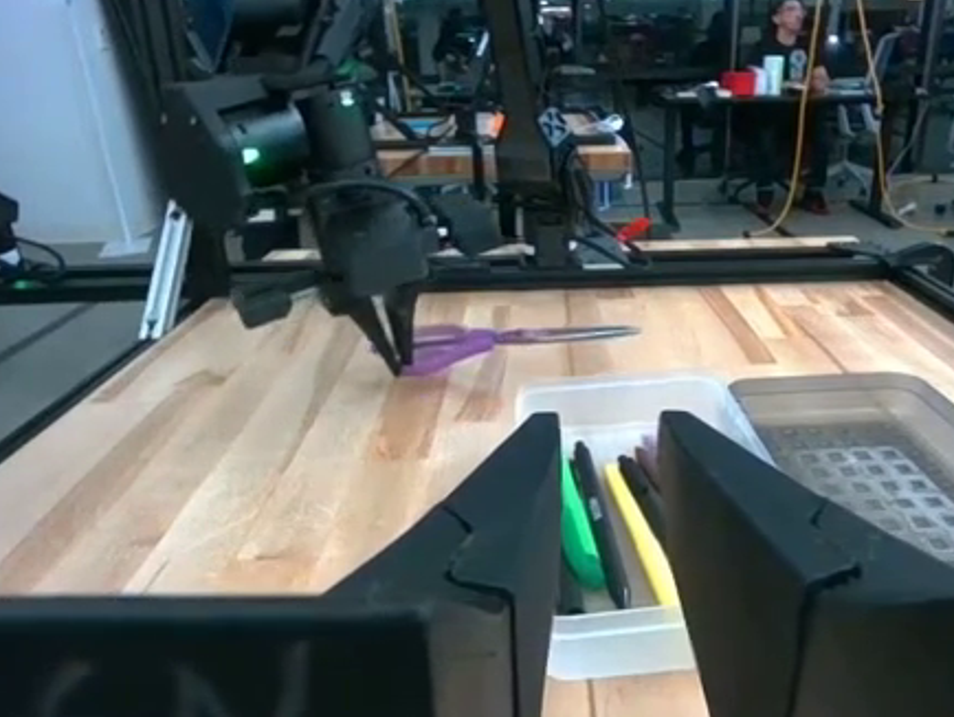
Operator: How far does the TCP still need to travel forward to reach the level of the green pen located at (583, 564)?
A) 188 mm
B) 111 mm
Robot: A) 188 mm
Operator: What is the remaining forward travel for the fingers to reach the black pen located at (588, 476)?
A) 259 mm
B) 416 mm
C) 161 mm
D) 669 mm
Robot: A) 259 mm
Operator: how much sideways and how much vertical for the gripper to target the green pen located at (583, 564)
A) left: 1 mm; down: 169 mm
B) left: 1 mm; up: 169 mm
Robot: A) left: 1 mm; down: 169 mm
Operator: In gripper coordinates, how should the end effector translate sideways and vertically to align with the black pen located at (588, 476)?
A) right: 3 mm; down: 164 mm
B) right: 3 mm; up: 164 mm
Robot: A) right: 3 mm; down: 164 mm
